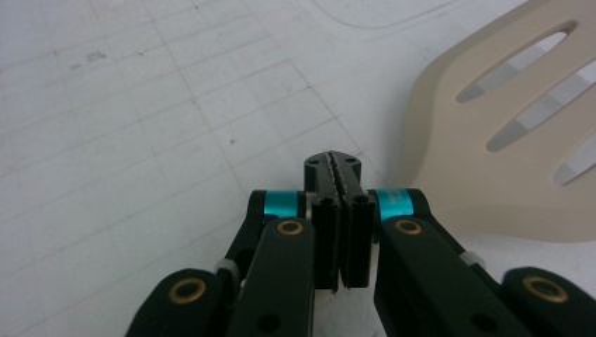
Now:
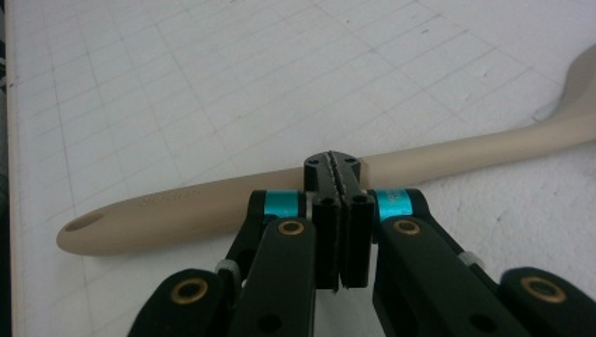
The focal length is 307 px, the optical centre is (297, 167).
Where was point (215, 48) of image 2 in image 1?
[19, 163]
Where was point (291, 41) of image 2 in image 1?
[140, 170]
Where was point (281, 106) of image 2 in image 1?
[85, 319]
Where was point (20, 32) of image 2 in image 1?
out of view
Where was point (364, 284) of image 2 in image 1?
on the gripper
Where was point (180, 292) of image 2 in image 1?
on the gripper
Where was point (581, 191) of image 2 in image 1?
out of view
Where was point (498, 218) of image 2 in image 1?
out of view
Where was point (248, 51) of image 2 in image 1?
[68, 179]
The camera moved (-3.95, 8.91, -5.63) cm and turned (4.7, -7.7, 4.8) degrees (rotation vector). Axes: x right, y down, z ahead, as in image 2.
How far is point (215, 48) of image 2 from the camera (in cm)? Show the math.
Same point in image 1: (19, 163)
Lens distortion: small
Corrected for the turn = (19, 163) rotated by (-4.7, 7.7, -4.8) degrees = (87, 207)
Shift in y = 207 - 48 = 159 px
Pixels from centre = 207 - 167 = 40 px
Depth = (focal length * move down - pixels from centre * move ahead) / shift = (307 * 8.91 - 40 * (-5.63)) / 159 = (2735.37 - (-225.2)) / 159 = 2960.57 / 159 = 18.6 cm
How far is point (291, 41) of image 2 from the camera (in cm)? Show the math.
Same point in image 1: (140, 170)
Lens distortion: small
Corrected for the turn = (140, 170) rotated by (-4.7, 7.7, -4.8) degrees = (190, 205)
Shift in y = 205 - 41 = 164 px
Pixels from centre = 205 - 167 = 38 px
Depth = (focal length * move down - pixels from centre * move ahead) / shift = (307 * 8.91 - 38 * (-5.63)) / 164 = (2735.37 - (-213.94)) / 164 = 2949.31 / 164 = 18.0 cm
